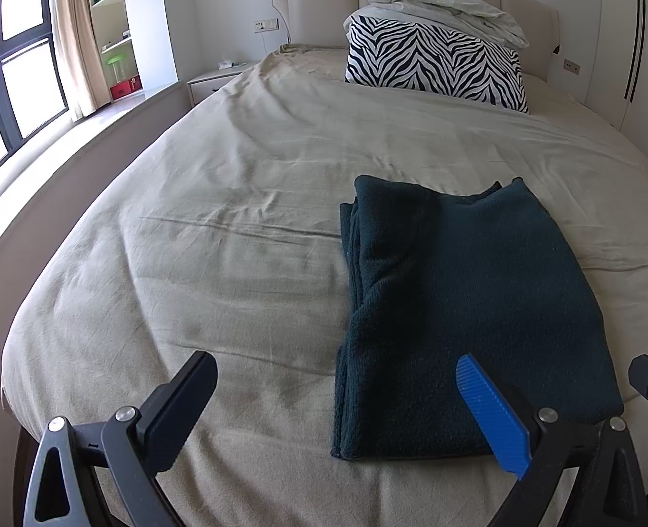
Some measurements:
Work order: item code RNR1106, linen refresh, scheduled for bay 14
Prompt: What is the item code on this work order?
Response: RNR1106

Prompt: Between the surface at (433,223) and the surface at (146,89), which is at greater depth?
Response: The surface at (146,89).

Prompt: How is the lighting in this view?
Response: Soft daylight comes in from the window on the left, which looks overexposed.

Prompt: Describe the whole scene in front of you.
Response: A bed with a beige cover fills most of the view, with a folded dark teal cloth lying on it and a black-and-white zebra-patterned pillow at the far end. A window with a pale curtain is on the left, and white cabinet doors are on the right. Black gripper fingers, one with a blue pad, reach in from the bottom of the view.

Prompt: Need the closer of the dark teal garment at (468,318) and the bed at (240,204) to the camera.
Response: The dark teal garment.

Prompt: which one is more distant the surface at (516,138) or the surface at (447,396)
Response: The surface at (516,138).

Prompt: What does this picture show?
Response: It shows a folded dark teal cloth on a beige-covered bed in a bedroom, with black gripper parts in the foreground.

